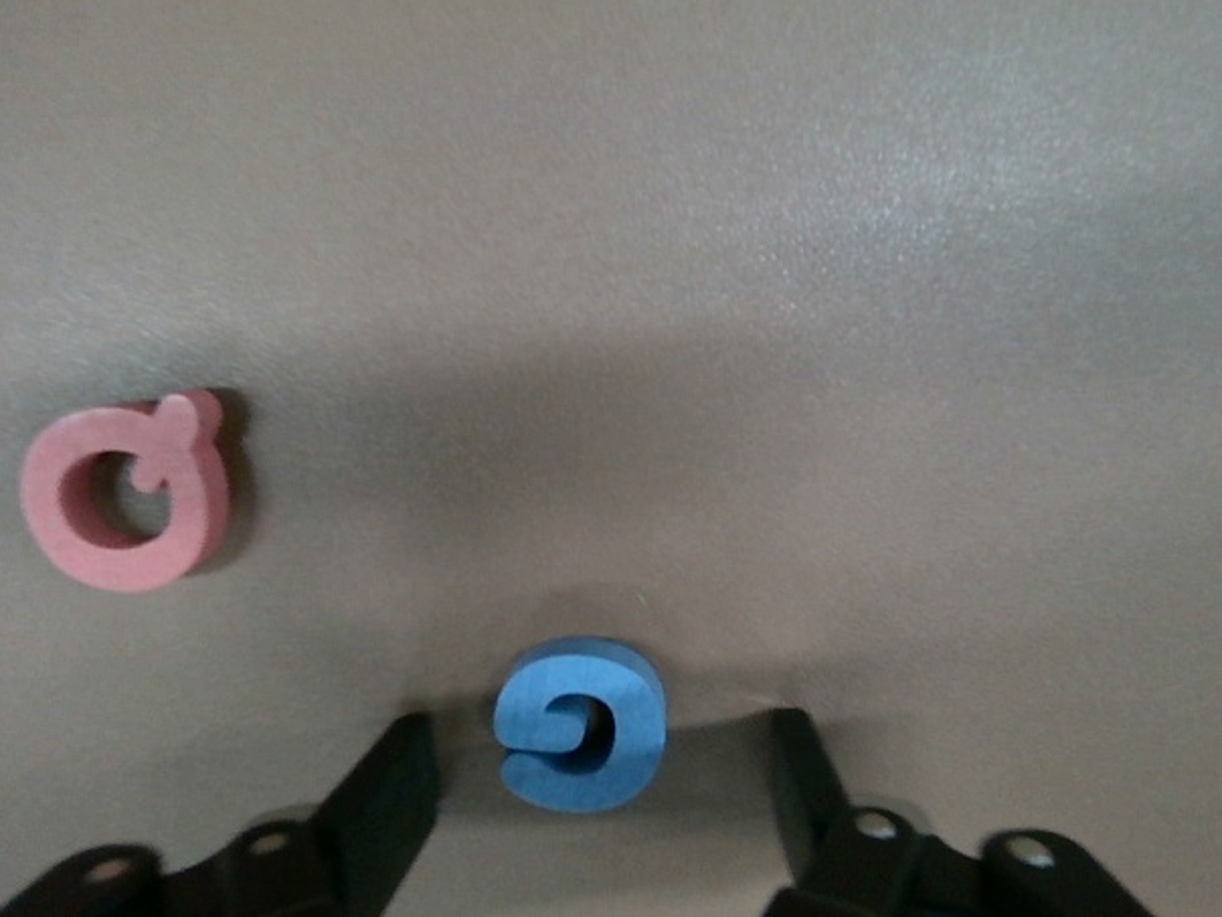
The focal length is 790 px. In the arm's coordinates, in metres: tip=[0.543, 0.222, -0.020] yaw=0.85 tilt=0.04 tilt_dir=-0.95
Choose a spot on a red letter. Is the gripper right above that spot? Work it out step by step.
Red letter: pixel (126, 494)
Spot straight below the gripper: (600, 739)
Offset right in the picture ≈ -0.083 m
Offset up in the picture ≈ 0.056 m
Picture right, in the arm's axes = (cos(yaw), sin(yaw)) = (cos(0.85), sin(0.85)) = (0.660, 0.751)
Picture up, in the arm's axes = (-sin(yaw), cos(yaw)) = (-0.751, 0.660)
Move = offset right × picture right + offset up × picture up = -0.083 × (0.660, 0.751) + 0.056 × (-0.751, 0.660) = (-0.097, -0.025) m
Target = tip + move = (0.543, 0.222) + (-0.097, -0.025) = (0.446, 0.197) m
Length of the move = √((-0.097)² + (-0.025)²) = 0.100 m
Lined up (within 0.02 m)? 0.100 ≥ 0.02, so no
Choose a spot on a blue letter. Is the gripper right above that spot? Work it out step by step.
Blue letter: pixel (583, 723)
Spot straight below the gripper: (600, 739)
Offset right in the picture ≈ -0.001 m
Offset up in the picture ≈ 0.015 m
Picture right, in the arm's axes = (cos(yaw), sin(yaw)) = (cos(0.85), sin(0.85)) = (0.660, 0.751)
Picture up, in the arm's axes = (-sin(yaw), cos(yaw)) = (-0.751, 0.660)
Move = offset right × picture right + offset up × picture up = -0.001 × (0.660, 0.751) + 0.015 × (-0.751, 0.660) = (-0.012, 0.009) m
Target = tip + move = (0.543, 0.222) + (-0.012, 0.009) = (0.531, 0.231) m
Length of the move = √((-0.012)² + 0.009²) = 0.015 m
Lined up (within 0.02 m)? 0.015 < 0.02, so yes
